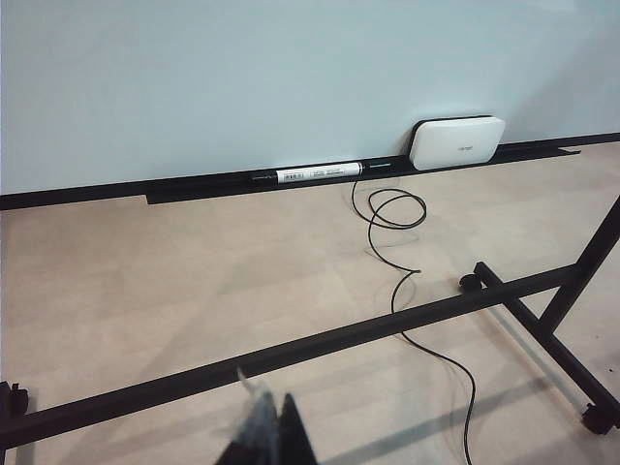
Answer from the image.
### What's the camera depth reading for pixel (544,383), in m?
1.143 metres

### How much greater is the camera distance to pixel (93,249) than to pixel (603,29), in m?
0.784 metres

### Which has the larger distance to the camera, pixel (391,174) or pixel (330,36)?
pixel (391,174)

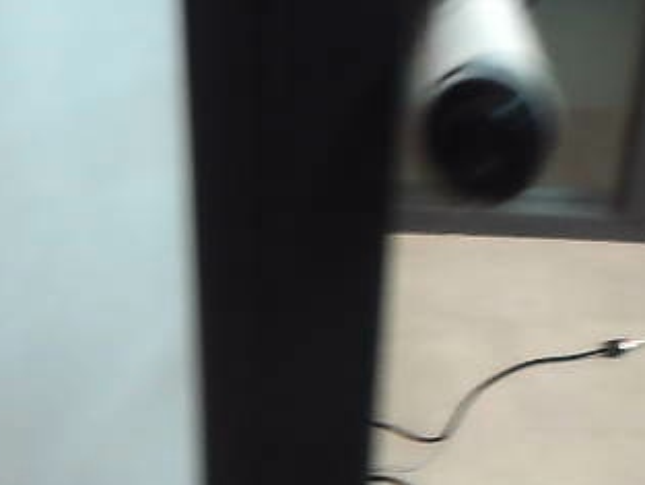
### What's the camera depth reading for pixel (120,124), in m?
0.169 metres

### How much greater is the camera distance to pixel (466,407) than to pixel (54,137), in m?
1.256 metres

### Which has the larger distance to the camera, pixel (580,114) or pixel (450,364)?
pixel (580,114)

